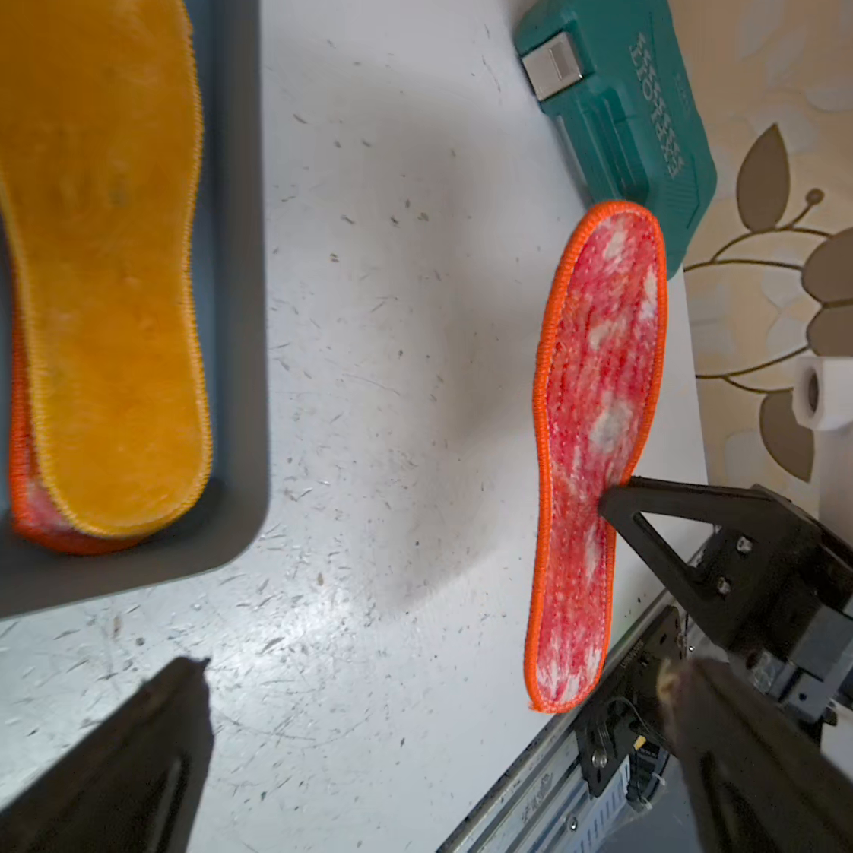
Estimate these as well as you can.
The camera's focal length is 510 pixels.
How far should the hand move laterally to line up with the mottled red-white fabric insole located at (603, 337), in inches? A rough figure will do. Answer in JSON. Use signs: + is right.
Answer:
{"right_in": 3}
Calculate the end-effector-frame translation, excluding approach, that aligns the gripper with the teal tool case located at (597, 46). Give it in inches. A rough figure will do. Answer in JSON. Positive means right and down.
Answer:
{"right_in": 5, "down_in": -5}
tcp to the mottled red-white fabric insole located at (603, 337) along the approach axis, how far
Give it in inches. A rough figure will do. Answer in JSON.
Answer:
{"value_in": 7}
